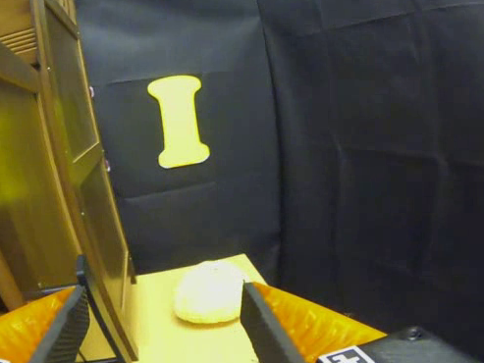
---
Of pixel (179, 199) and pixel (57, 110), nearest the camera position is pixel (57, 110).
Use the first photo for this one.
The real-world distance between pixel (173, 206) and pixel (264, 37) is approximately 74 cm.
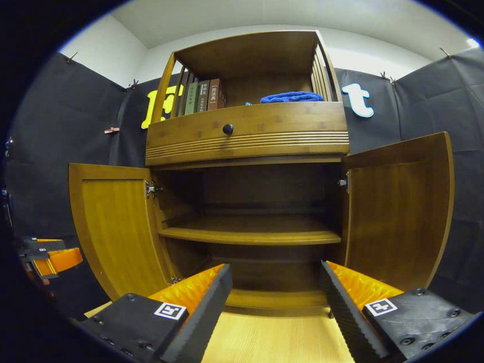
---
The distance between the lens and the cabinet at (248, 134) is 40 cm.
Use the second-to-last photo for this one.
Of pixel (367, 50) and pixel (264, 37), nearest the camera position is pixel (367, 50).
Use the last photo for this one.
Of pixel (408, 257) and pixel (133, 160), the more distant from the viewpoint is pixel (133, 160).
